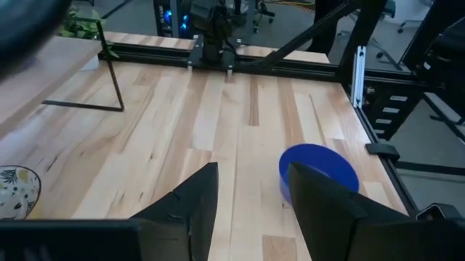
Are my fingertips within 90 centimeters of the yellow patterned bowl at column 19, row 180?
Yes
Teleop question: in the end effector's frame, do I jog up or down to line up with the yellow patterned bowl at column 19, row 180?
Down
